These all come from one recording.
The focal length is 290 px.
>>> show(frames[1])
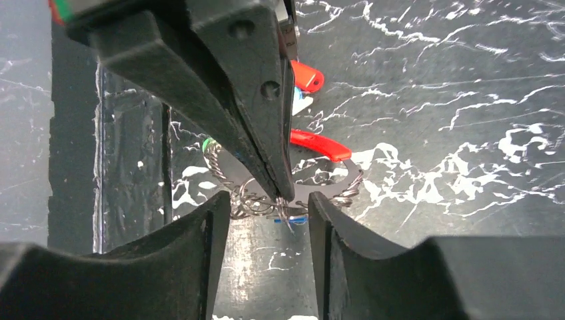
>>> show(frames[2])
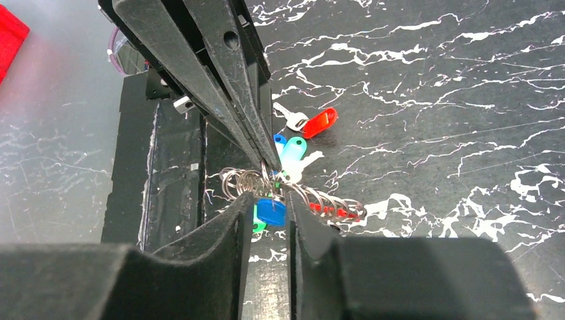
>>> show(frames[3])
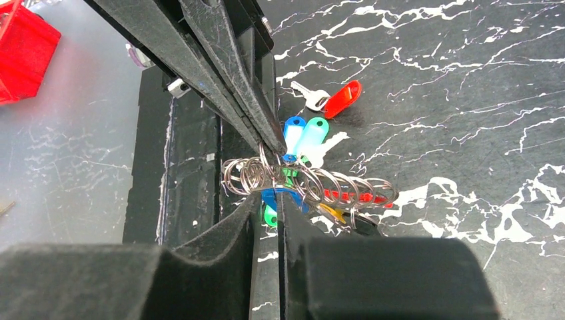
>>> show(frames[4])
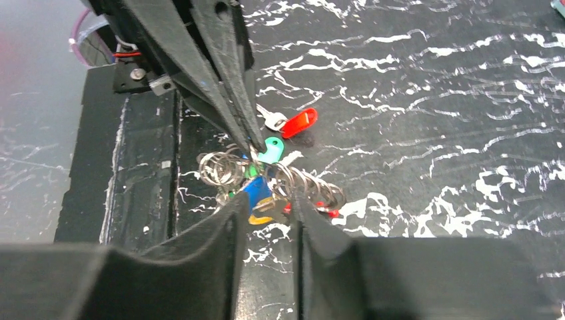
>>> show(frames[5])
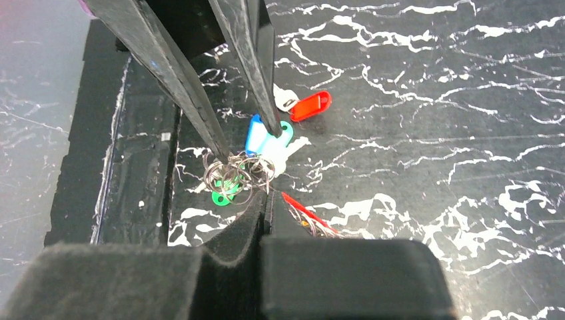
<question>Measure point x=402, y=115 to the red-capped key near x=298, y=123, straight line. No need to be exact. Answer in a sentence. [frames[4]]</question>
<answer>They're about 124 mm apart.</answer>
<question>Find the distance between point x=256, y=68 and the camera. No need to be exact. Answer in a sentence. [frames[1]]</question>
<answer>It's roughly 101 mm from the lens.</answer>
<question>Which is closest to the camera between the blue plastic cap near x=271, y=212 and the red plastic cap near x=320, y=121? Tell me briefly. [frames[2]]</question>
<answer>The blue plastic cap, it seems.</answer>
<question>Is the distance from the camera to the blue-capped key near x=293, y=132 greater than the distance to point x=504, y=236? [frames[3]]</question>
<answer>yes</answer>
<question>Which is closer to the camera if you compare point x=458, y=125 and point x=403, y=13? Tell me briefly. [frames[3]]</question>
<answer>point x=458, y=125</answer>
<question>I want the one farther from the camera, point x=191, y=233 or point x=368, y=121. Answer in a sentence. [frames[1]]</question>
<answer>Point x=368, y=121 lies farther out.</answer>
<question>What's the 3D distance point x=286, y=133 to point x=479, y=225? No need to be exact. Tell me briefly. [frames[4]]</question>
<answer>~213 mm</answer>
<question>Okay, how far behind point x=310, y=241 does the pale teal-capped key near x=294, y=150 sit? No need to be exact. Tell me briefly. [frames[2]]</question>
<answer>244 mm behind.</answer>
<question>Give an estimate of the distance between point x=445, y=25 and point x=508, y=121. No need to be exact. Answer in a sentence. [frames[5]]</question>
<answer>That's roughly 126 mm.</answer>
